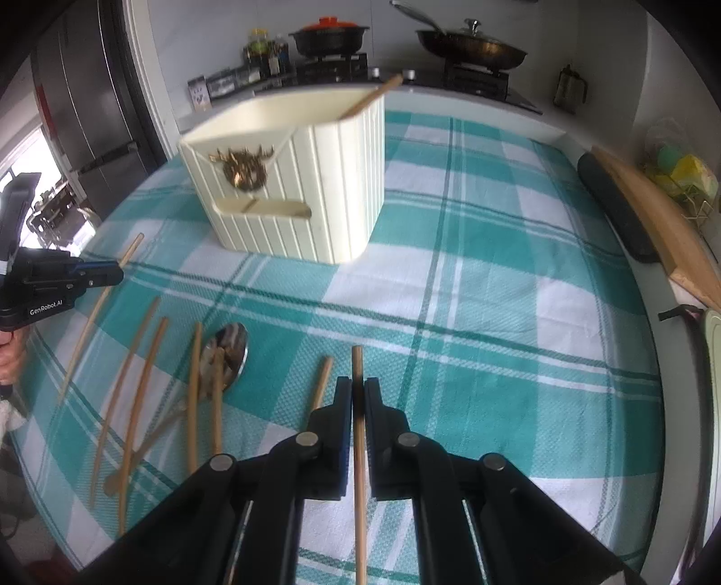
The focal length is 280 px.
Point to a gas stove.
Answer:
(405, 72)

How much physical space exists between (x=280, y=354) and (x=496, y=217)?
0.262 metres

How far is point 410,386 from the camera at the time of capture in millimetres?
177

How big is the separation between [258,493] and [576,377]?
228 millimetres

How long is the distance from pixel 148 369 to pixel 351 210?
0.216m

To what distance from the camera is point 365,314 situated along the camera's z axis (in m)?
0.210

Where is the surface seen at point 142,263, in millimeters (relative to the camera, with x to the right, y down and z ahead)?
(-268, -59, 268)

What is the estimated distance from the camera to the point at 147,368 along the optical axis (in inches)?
7.38

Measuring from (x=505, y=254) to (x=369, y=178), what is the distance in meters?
0.148

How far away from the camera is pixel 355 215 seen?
0.205 m

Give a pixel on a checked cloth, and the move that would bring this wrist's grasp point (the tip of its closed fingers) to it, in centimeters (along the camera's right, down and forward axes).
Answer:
(495, 269), offset (12.6, -7.4, 9.8)

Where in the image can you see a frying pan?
(473, 49)

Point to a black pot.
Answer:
(328, 38)

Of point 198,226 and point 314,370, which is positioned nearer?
point 314,370

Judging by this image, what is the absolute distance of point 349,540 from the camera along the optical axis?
0.402 ft

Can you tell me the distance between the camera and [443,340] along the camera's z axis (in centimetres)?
19.4

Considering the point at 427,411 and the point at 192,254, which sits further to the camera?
the point at 192,254

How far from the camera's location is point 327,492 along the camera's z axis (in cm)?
6.0

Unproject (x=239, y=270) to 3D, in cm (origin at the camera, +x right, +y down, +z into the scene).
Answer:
(-11.1, -3.9, 24.5)

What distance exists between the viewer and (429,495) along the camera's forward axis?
0.050 meters

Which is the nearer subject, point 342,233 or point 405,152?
point 342,233
